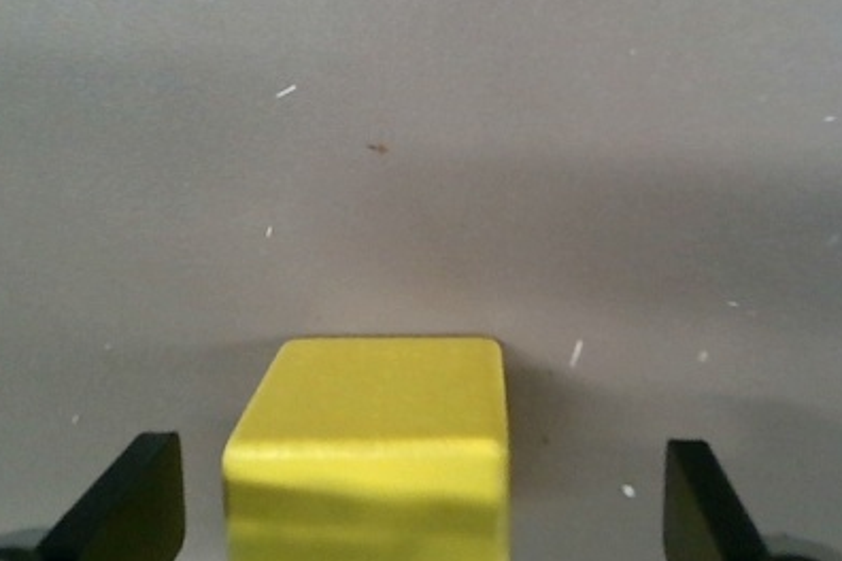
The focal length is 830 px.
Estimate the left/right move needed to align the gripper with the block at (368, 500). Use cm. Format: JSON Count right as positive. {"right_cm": -1.0}
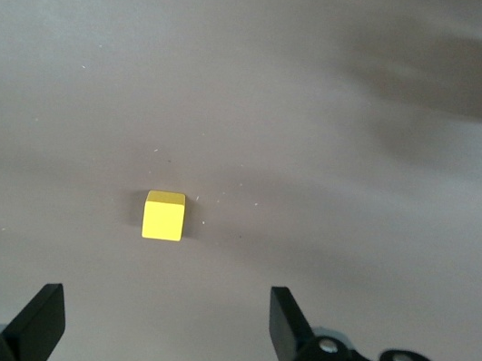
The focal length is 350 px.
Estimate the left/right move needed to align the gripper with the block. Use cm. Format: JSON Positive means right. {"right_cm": -2.4}
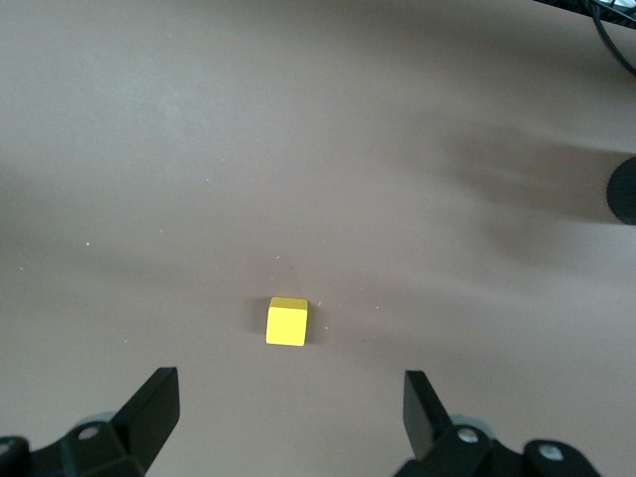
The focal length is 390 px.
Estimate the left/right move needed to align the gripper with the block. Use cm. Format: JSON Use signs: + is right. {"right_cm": -2.8}
